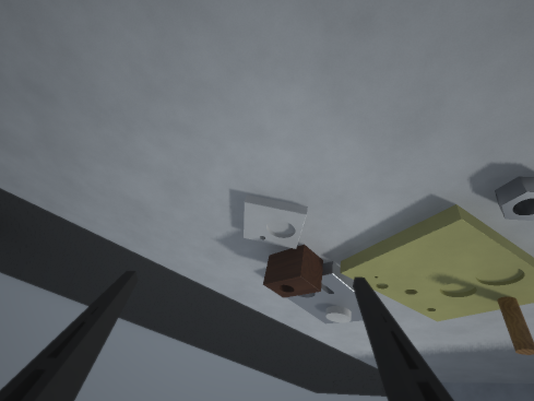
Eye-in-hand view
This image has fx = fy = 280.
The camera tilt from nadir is 49 deg.
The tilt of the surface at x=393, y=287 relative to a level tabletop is 1 deg.
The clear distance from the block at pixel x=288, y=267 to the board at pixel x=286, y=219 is 0.8 centimeters.
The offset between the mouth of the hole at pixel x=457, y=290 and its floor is 0.6 centimeters.
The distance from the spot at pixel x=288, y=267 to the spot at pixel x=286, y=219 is 7.5 centimeters.
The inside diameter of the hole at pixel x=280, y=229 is 3.3 centimeters.
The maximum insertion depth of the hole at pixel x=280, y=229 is 0.5 centimeters.
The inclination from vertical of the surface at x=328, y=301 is 89 deg.
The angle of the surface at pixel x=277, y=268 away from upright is 0 deg.
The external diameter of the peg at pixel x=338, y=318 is 3.8 centimeters.
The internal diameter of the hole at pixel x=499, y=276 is 4.0 centimeters.
